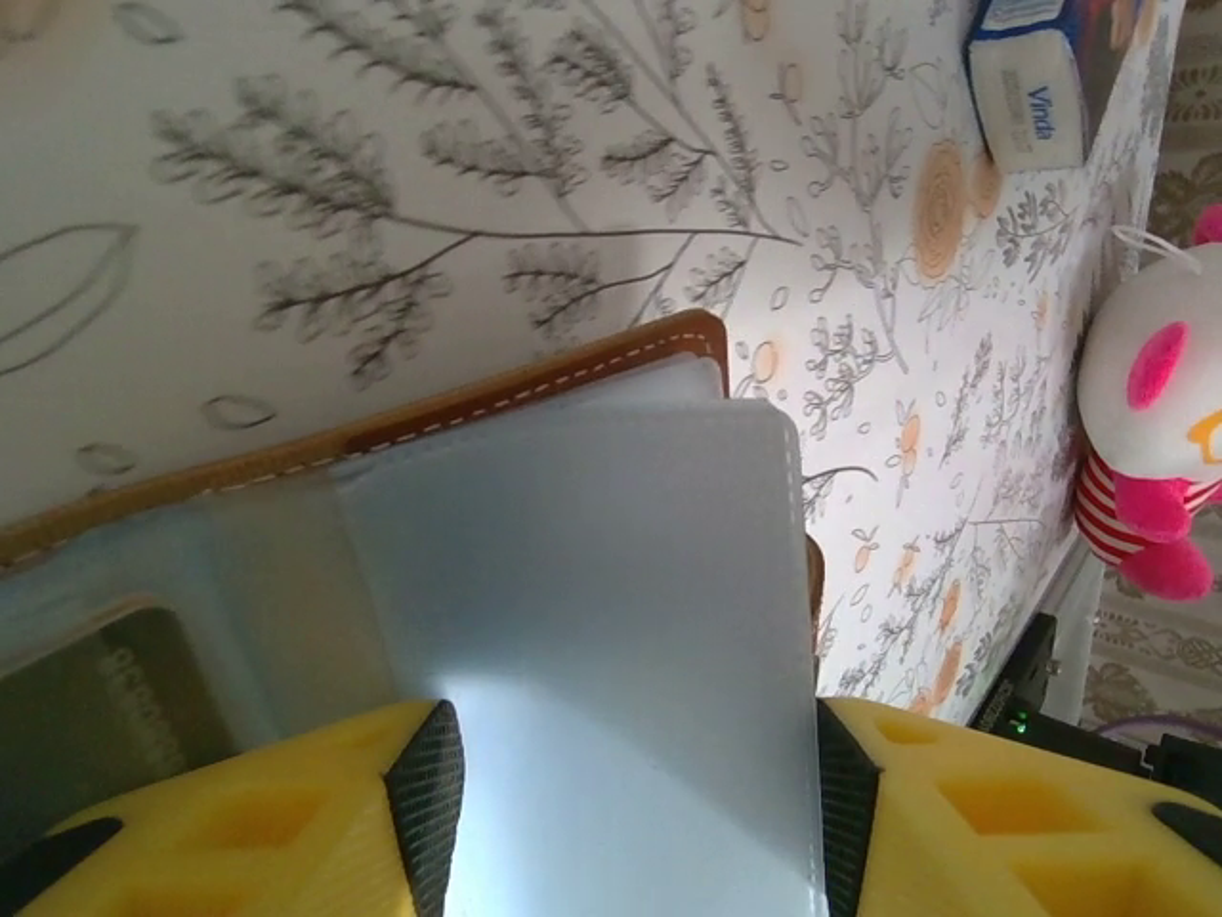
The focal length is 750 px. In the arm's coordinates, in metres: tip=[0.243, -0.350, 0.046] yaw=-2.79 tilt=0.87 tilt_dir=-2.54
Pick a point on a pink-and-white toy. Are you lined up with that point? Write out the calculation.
Pink-and-white toy: pixel (1152, 358)
Going straight down, the gripper lands at: (580, 705)
Error right in the image ≈ 0.343 m
Error up in the image ≈ 0.011 m
Image right, in the arm's axes = (cos(yaw), sin(yaw)) = (cos(-2.79), sin(-2.79)) = (-0.939, -0.344)
Image up, in the arm's axes = (-sin(yaw), cos(yaw)) = (0.344, -0.939)
Move = error right × image right + error up × image up = 0.343 × (-0.939, -0.344) + 0.011 × (0.344, -0.939) = (-0.318, -0.128) m
Target = tip + move = (0.243, -0.350) + (-0.318, -0.128) = (-0.075, -0.478) m
Distance to move = √((-0.318)² + (-0.128)²) = 0.343 m
Lined up (within 0.02 m)? 0.343 ≥ 0.02, so no
